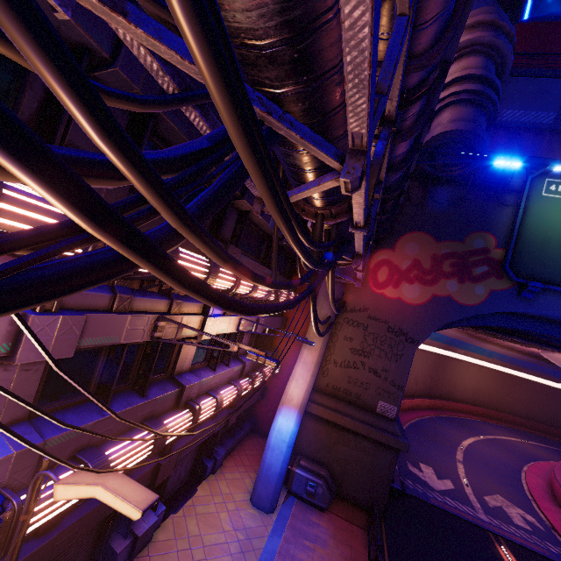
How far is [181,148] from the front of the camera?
2191 millimetres

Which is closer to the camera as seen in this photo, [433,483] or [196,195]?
[196,195]

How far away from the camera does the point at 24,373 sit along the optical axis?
4.77 m

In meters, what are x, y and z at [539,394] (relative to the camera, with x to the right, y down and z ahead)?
(42.56, 18.65, 46.09)

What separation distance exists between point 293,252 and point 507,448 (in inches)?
1410

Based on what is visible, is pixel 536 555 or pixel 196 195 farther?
pixel 536 555

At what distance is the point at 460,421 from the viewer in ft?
124

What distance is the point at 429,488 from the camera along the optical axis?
18219 millimetres

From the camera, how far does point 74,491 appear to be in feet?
11.6

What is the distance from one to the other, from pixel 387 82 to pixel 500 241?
15.1m

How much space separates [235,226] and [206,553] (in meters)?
11.2

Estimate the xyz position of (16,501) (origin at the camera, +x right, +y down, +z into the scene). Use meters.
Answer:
(-4.00, 3.35, 4.25)

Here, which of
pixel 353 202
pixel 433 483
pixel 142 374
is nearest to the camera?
pixel 353 202

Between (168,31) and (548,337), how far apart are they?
23.3 meters

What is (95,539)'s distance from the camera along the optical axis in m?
7.82

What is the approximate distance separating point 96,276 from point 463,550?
799 inches

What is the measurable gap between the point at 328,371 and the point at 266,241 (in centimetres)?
807

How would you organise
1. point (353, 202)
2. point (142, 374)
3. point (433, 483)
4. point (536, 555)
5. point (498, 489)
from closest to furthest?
point (353, 202), point (142, 374), point (536, 555), point (433, 483), point (498, 489)

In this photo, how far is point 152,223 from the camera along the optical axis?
598cm

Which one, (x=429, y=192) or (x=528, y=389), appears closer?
(x=429, y=192)

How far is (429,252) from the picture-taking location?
49.7 feet

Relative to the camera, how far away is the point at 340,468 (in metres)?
14.5

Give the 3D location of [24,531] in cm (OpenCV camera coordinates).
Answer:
(-361, 355, 396)
